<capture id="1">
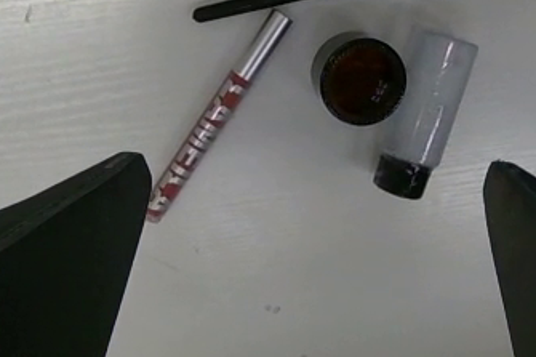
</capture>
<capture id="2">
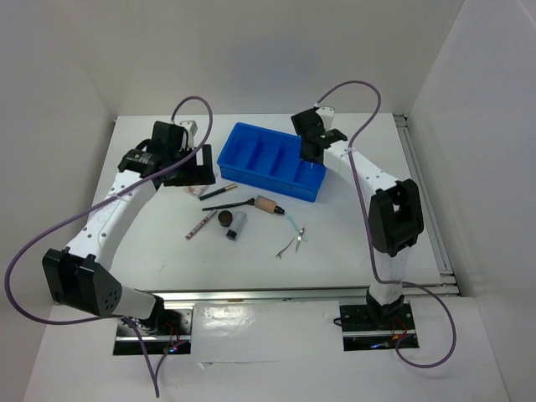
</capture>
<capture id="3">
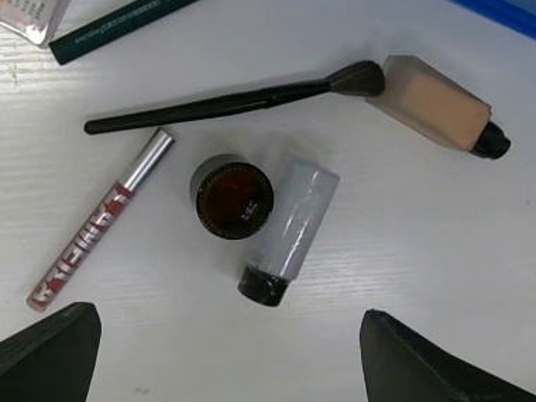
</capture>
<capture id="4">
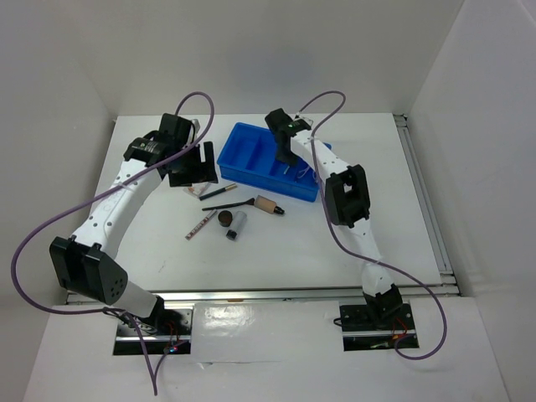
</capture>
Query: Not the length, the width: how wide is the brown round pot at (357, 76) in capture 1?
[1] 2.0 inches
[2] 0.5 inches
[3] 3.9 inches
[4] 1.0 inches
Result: [1]
